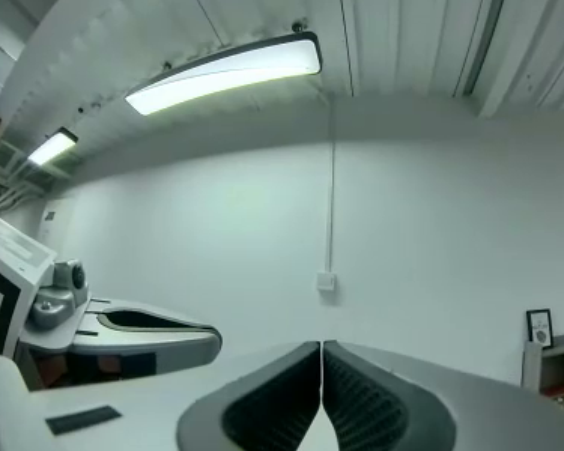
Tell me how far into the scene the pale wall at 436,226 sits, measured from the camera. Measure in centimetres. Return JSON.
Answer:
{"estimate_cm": 97.7}
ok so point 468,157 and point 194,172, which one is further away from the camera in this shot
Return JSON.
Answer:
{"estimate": "point 194,172"}
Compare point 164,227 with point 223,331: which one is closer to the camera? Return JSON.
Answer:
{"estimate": "point 223,331"}
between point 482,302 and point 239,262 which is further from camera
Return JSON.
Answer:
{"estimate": "point 239,262"}
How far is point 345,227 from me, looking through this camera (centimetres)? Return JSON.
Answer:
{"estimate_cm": 114.4}
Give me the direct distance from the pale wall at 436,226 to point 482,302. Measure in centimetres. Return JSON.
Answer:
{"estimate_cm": 44.2}
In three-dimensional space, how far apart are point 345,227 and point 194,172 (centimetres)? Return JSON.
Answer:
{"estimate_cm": 119.5}
